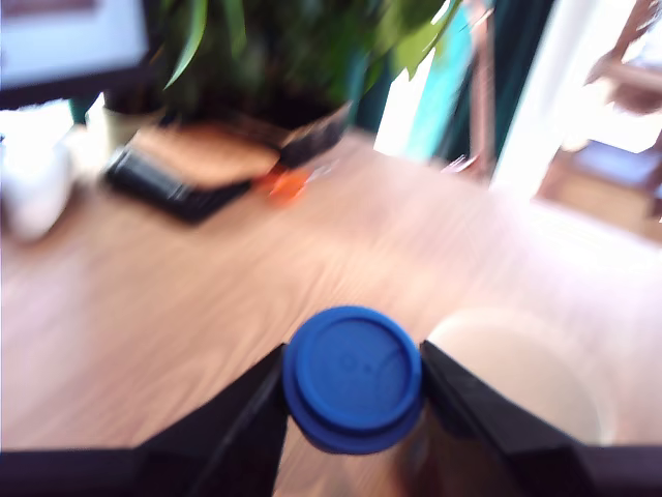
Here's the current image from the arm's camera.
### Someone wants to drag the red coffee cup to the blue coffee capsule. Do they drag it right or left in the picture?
left

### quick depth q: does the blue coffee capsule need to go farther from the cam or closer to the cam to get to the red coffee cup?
farther

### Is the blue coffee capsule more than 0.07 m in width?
no

